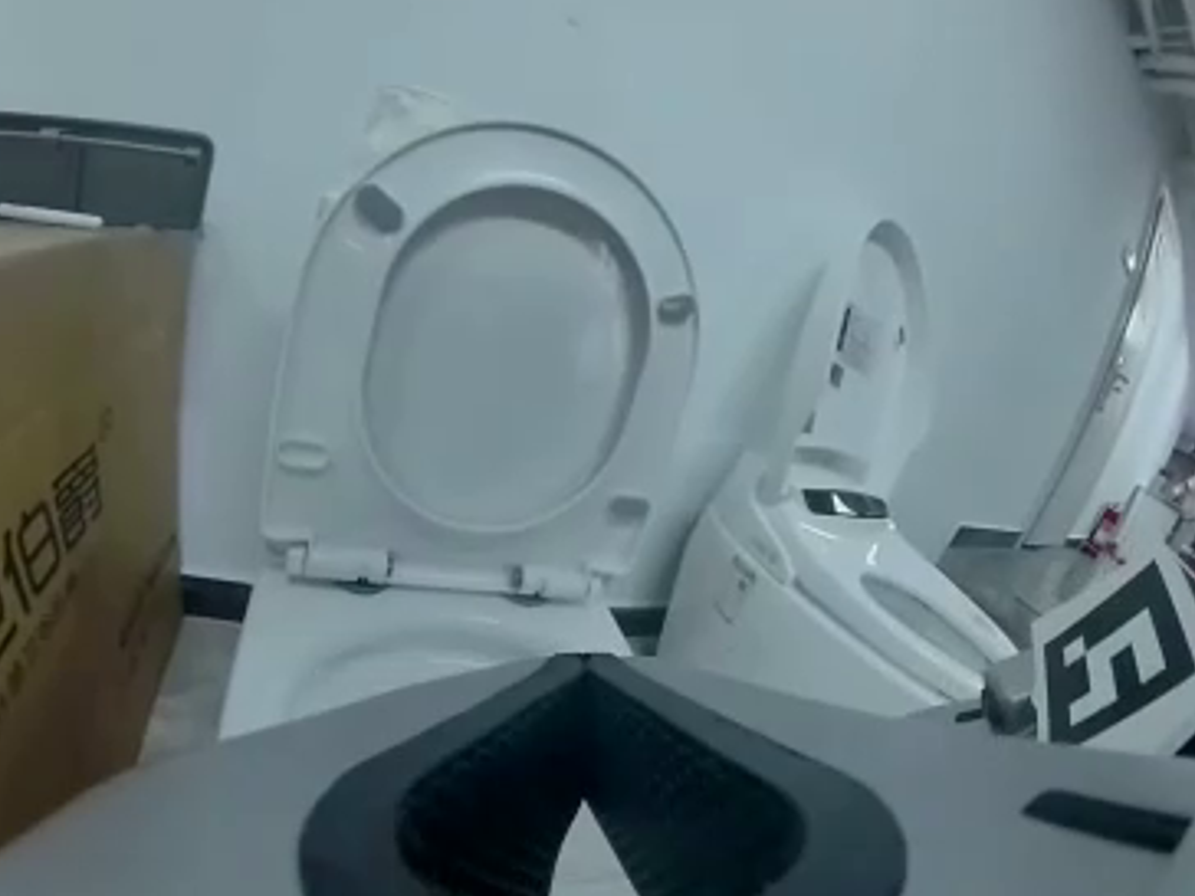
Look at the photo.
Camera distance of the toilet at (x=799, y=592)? 26.7 inches
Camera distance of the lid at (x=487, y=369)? 16.3 inches
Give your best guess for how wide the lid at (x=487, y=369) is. 13.5 inches
